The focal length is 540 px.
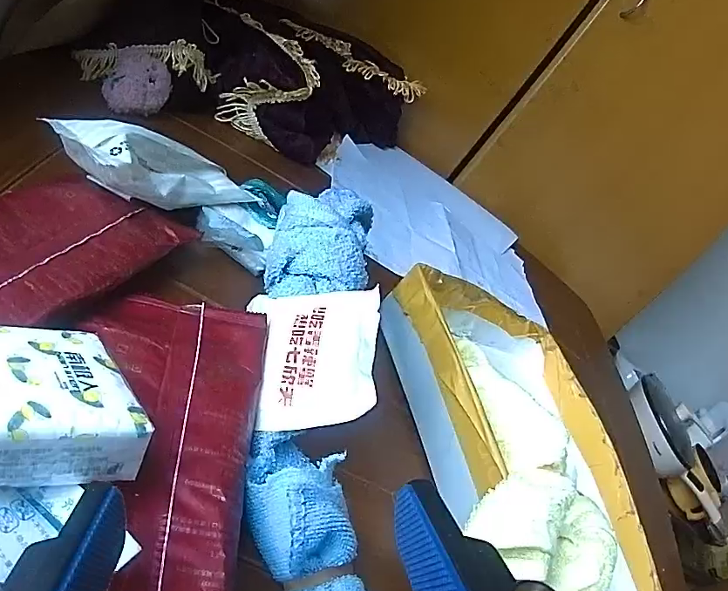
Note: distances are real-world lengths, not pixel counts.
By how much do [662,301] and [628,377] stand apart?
0.39 meters

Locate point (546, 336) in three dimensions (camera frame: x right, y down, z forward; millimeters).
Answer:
(158, 31, 444)

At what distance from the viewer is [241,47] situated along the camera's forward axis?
17.92 inches

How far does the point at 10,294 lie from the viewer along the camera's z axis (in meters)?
0.17

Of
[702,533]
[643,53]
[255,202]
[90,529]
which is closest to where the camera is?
[90,529]

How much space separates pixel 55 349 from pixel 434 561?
12.2 cm

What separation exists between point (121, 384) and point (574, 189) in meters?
0.74

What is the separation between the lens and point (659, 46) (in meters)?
0.60

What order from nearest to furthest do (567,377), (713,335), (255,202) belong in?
(255,202) → (567,377) → (713,335)

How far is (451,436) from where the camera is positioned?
27.5cm

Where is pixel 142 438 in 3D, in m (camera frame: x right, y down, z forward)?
(-0.059, 0.038, 0.133)

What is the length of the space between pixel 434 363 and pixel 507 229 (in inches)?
19.91

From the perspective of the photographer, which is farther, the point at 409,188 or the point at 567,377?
the point at 409,188

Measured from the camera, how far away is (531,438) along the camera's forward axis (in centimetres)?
28.5

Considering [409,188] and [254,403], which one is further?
[409,188]

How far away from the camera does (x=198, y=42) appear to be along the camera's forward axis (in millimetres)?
395

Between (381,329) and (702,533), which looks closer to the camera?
(381,329)

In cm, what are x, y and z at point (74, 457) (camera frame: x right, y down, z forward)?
(-7.3, 4.1, 11.9)

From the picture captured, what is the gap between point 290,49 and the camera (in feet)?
1.54

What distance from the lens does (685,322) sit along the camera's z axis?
5.303 feet

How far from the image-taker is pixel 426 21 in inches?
24.87

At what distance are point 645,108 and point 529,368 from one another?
1.582 ft

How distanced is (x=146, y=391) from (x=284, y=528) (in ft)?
0.23
